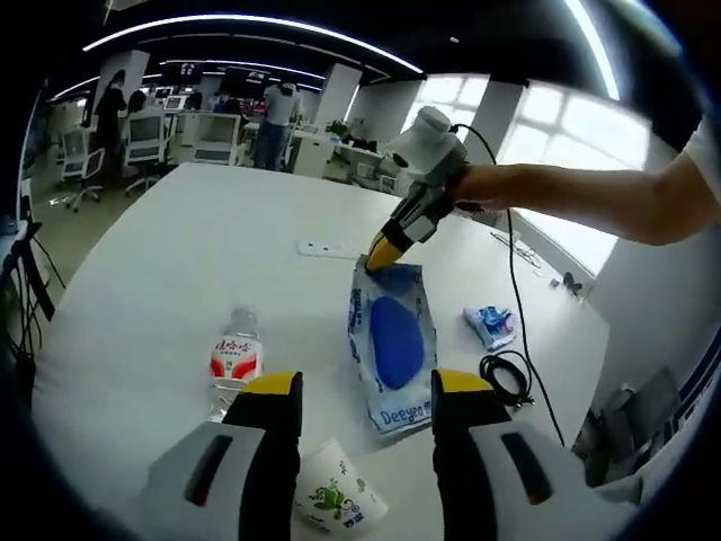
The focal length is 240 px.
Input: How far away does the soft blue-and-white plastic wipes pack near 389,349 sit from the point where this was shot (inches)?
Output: 10.0 inches.
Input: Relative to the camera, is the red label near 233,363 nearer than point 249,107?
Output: Yes.
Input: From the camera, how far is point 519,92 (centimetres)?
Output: 189.4 centimetres.
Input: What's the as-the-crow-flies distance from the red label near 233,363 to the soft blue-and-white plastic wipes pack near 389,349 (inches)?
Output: 6.4 inches.
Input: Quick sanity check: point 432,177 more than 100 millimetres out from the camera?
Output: Yes.
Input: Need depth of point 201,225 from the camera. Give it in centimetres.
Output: 40.2 centimetres.
